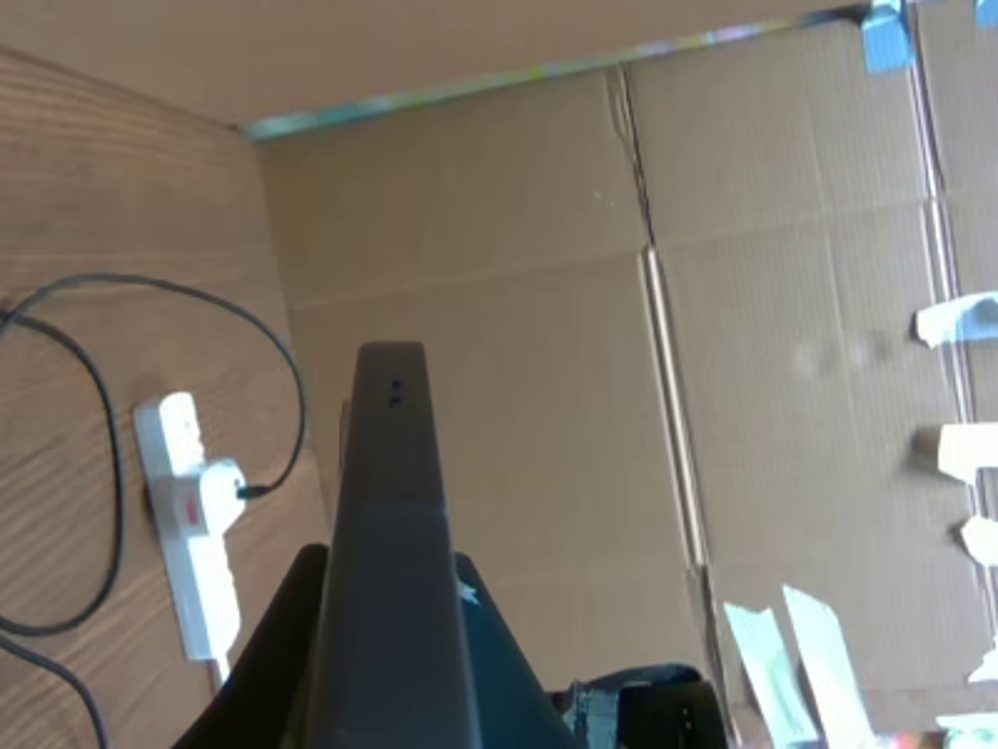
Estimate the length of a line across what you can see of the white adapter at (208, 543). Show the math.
Real size ≈ 20.8 cm
Edges: (174, 392), (232, 643)
Size in the image = √((232 − 174)² + (643 − 392)²) = 258 px
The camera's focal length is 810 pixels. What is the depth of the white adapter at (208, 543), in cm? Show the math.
Depth = focal length × real size / size in the image = 810 × 20.8 / 258 = 65.3 cm
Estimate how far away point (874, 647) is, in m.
0.92
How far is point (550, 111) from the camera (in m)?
0.93
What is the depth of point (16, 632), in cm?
44.9
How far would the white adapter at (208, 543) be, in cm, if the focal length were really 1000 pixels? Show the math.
Depth = focal length × real size / size in the image = 1000 × 20.8 / 258 = 80.6 cm
